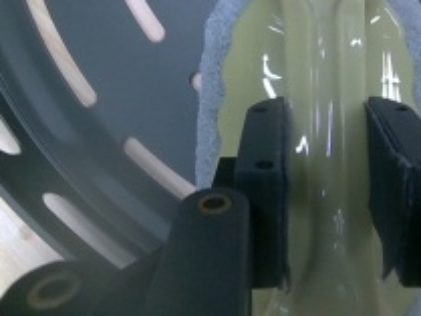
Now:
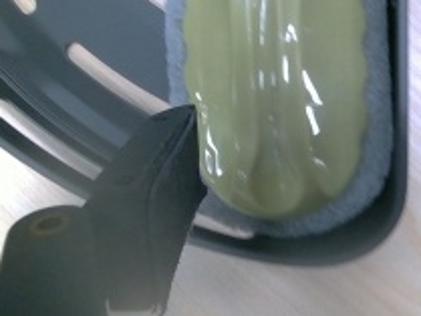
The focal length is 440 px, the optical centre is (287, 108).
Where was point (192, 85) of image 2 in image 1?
hidden
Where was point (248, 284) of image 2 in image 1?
out of view
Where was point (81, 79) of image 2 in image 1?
[135, 174]
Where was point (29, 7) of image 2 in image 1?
[89, 99]
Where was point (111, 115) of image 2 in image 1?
[163, 212]
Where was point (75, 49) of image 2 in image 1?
[131, 143]
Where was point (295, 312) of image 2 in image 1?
out of view
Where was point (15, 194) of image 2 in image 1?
hidden
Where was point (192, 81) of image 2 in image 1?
hidden
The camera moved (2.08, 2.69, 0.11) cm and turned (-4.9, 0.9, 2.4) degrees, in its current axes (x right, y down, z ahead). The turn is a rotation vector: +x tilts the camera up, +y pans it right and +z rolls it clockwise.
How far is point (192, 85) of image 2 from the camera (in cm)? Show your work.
Same point in image 1: hidden, so can't triangulate
Estimated depth ≈ 14.7 cm
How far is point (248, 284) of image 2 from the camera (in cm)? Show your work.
Same point in image 1: out of view, so can't triangulate
Estimated depth ≈ 18.8 cm
